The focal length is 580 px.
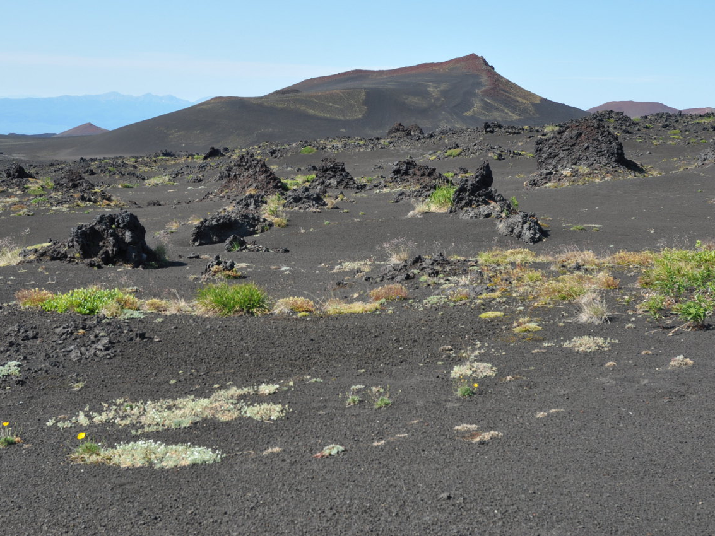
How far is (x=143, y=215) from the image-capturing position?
73.8 feet

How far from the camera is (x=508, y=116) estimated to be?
224ft

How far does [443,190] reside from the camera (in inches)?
751

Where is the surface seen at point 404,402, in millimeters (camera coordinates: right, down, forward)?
(415, 1198, 5202)

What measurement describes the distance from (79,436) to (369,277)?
6769mm

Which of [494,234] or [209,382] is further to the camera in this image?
[494,234]

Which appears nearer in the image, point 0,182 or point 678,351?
point 678,351

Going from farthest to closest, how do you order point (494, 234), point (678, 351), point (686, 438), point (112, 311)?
point (494, 234), point (112, 311), point (678, 351), point (686, 438)

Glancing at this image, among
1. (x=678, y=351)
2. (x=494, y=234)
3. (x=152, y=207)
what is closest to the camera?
(x=678, y=351)

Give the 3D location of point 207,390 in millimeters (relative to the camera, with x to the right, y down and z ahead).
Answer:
(-1510, 1232, 5818)

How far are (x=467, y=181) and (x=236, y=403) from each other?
13693 millimetres

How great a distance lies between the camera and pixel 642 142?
107ft

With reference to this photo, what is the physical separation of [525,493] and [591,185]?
799 inches

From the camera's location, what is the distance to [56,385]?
19.4 ft

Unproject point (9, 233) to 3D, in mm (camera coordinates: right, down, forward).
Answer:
(-12102, -1217, 19828)

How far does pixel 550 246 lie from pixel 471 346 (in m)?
7.47

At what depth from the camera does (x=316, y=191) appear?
69.7 ft

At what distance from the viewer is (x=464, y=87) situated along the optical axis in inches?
3039

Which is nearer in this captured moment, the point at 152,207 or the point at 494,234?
the point at 494,234

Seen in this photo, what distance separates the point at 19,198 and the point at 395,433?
91.5 ft

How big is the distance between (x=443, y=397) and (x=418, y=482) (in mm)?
1558

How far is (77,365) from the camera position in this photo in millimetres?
6400

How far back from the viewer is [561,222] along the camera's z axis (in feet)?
53.4
